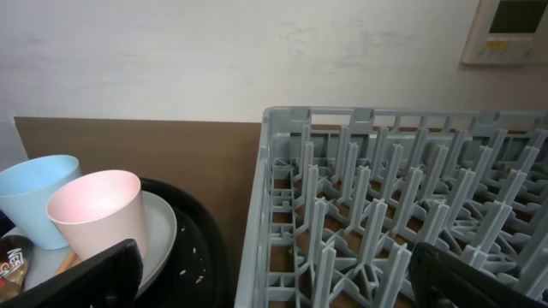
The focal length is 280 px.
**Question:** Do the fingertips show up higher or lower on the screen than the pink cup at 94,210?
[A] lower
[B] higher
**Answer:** [A] lower

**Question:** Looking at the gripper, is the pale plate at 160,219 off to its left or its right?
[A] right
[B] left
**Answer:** [B] left

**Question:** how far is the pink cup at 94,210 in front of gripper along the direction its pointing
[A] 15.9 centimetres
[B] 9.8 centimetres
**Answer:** [A] 15.9 centimetres

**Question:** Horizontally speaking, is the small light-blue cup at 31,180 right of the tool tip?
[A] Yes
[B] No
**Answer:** [B] No

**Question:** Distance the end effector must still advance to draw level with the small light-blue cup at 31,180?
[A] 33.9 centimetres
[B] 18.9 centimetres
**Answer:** [B] 18.9 centimetres

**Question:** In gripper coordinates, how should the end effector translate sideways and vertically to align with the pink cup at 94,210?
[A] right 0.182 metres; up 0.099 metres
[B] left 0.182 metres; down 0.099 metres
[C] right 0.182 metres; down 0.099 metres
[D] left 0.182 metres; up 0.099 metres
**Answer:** [B] left 0.182 metres; down 0.099 metres

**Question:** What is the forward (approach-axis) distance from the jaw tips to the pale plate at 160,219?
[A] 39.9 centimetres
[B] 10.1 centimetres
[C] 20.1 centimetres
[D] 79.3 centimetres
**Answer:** [C] 20.1 centimetres

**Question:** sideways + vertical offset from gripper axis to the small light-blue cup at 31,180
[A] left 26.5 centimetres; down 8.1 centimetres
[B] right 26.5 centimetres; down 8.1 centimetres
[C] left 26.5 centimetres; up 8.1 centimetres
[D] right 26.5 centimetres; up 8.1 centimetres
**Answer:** [A] left 26.5 centimetres; down 8.1 centimetres

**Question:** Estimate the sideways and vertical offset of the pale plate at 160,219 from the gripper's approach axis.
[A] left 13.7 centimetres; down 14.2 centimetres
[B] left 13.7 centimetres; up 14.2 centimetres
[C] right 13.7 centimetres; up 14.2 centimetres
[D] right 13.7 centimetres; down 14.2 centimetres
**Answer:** [A] left 13.7 centimetres; down 14.2 centimetres

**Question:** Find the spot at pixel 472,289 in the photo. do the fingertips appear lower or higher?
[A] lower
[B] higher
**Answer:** [B] higher

